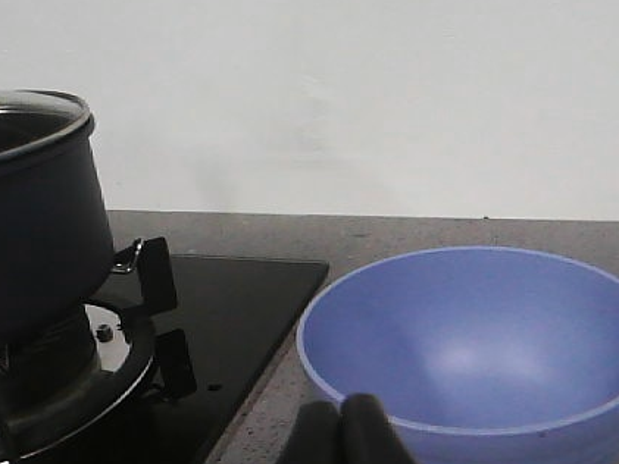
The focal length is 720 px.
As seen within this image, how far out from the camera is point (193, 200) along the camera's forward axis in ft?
2.176

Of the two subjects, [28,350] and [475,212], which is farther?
[475,212]

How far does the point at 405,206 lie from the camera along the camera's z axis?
2.001ft

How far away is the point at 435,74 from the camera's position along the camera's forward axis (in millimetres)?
559

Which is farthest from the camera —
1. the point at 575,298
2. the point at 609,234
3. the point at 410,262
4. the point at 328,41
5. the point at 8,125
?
the point at 328,41

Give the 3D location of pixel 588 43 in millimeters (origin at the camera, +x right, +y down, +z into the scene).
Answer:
(203, -137, 523)

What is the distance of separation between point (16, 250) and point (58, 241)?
0.022 meters

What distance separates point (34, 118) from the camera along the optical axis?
1.273 feet

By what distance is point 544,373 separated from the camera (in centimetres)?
34.5

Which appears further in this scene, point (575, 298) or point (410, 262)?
point (410, 262)

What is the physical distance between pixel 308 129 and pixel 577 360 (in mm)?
332

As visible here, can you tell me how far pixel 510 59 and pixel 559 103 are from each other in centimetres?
5.0

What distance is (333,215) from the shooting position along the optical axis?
62.4 centimetres

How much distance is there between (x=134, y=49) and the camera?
2.018 feet

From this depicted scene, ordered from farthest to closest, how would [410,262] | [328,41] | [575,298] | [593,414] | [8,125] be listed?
[328,41] → [8,125] → [410,262] → [575,298] → [593,414]

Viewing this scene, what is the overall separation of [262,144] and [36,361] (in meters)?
0.300

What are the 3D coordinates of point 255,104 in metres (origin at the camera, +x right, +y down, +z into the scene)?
(-0.045, -0.106, 0.608)

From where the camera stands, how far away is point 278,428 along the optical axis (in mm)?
362

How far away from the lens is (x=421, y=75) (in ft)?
1.845

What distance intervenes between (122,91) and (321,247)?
8.94 inches

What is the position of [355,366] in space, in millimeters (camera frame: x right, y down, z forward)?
(21, 63, 333)

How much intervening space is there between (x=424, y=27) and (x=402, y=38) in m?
0.019

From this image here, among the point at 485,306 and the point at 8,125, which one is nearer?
the point at 485,306
